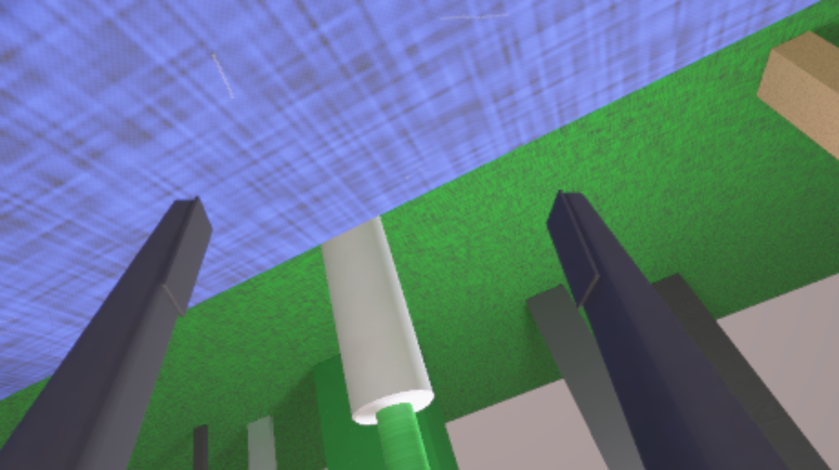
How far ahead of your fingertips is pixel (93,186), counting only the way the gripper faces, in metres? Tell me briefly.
The gripper's remaining advance to be level with pixel (93,186) is 0.043 m.
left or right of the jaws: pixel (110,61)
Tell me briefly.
With the gripper as reference, pixel (110,61) sits to the left.
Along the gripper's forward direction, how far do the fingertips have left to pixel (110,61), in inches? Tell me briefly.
The approach-axis offset between the TCP and pixel (110,61) is 1.8 in.
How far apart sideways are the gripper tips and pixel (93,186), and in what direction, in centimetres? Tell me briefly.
To line the gripper up with pixel (93,186), it needs to move 11.7 cm left.
